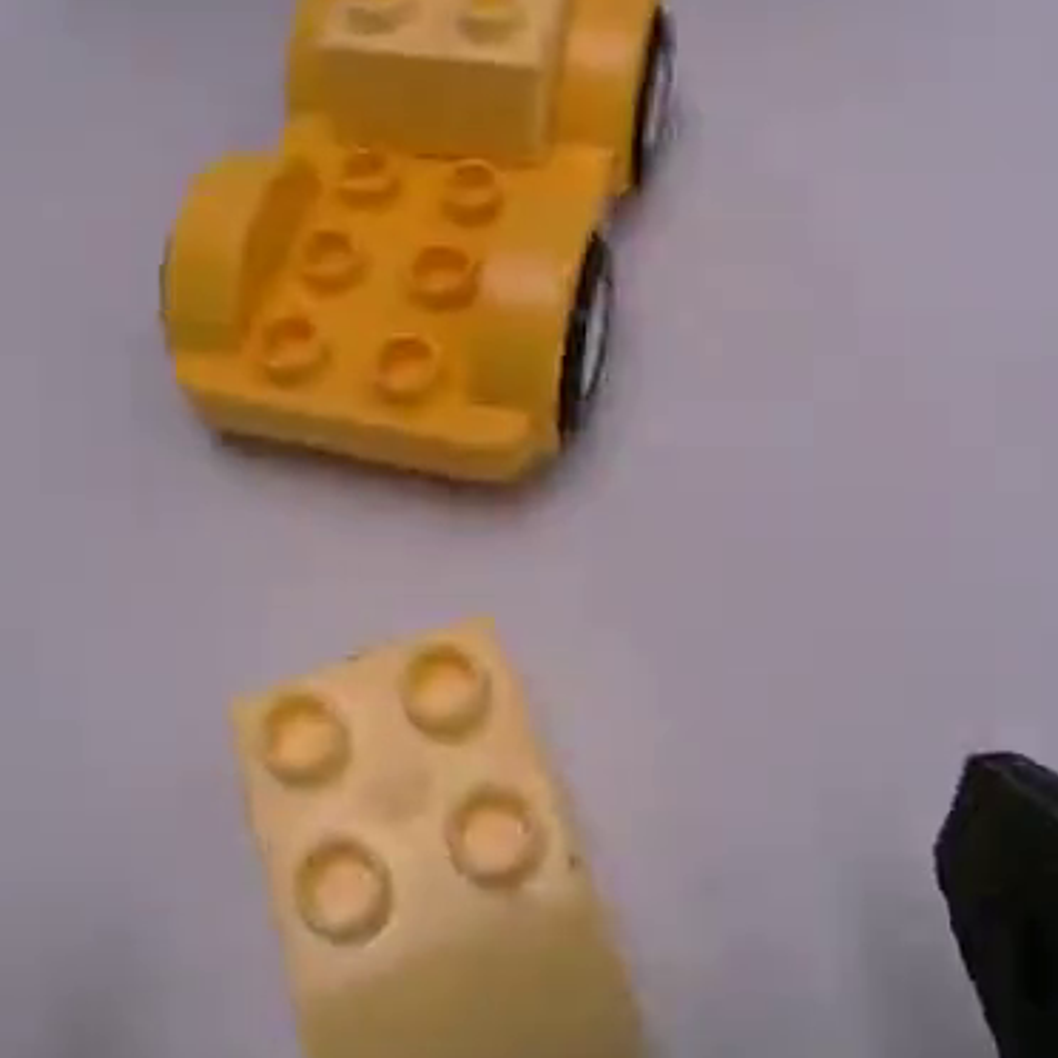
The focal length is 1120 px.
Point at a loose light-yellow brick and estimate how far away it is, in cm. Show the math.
Location: (419, 831)
Edges: (273, 916), (579, 847)
Size in pixels = sqrt((579 - 273)^2 + (916 - 847)^2) = 314 px
Actual size ≈ 3.1 cm
Distance = focal length * actual size / size in pixels = 1120 * 3.1 / 314 = 11.1 cm
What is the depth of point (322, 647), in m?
0.148
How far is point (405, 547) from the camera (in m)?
0.155
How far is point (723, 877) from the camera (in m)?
0.127
